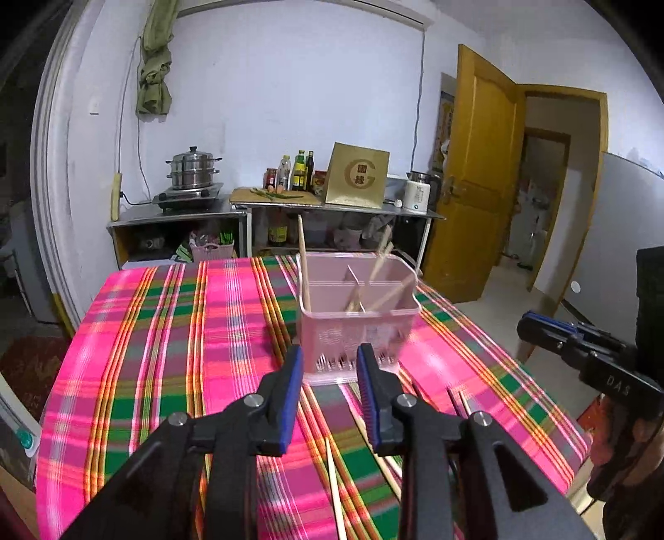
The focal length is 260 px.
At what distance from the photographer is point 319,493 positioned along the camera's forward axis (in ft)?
0.60

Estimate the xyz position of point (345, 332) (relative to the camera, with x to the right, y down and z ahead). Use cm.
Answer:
(1.9, 5.2, 27.9)

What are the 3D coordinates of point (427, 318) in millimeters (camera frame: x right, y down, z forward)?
(191, 63, 463)

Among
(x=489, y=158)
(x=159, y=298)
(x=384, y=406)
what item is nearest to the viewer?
(x=384, y=406)

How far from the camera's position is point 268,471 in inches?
7.77

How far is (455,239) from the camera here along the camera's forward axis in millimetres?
1573

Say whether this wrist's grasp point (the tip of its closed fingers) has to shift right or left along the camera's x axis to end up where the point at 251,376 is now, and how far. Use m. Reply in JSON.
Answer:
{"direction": "left", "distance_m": 0.099}

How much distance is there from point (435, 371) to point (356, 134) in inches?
61.00

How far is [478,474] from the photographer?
0.137ft

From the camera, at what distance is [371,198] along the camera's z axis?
122.5 centimetres

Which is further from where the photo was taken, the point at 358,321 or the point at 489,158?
the point at 489,158

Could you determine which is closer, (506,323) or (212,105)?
(212,105)

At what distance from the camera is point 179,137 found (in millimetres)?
1143

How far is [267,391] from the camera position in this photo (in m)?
0.08

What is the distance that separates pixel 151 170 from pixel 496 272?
3604mm

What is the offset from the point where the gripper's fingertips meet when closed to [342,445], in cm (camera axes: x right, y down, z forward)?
(1.6, 13.6, 10.5)

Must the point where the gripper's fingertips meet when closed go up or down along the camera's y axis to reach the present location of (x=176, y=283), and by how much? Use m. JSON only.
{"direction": "up", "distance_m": 0.038}

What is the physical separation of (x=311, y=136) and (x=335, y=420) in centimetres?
154.7

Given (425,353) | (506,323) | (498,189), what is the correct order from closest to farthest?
(425,353) → (498,189) → (506,323)

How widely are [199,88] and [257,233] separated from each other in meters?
1.01

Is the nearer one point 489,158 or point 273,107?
point 273,107

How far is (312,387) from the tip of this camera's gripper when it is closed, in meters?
0.20

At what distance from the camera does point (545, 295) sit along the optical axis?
225.7 centimetres

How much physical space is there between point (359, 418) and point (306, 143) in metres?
1.53

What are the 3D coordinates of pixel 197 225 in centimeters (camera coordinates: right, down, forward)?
(-65.6, -29.9, 113.7)

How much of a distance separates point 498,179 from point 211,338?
6.549 feet

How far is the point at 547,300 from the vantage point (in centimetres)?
218.9
